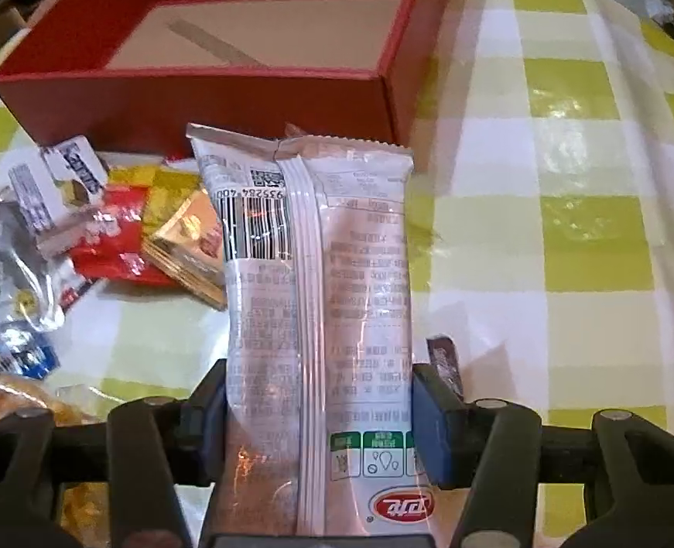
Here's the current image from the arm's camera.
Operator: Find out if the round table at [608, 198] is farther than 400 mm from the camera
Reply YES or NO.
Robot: NO
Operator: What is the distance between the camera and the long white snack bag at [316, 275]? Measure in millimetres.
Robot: Approximately 128 mm.
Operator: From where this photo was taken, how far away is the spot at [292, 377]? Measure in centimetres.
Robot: 12.1 cm, roughly.
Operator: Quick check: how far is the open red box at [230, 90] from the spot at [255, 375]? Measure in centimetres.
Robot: Approximately 20.2 cm.
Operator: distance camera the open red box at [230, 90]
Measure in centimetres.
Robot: Approximately 28.2 cm.
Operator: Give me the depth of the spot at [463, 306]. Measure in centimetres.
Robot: It's about 26.2 cm away.
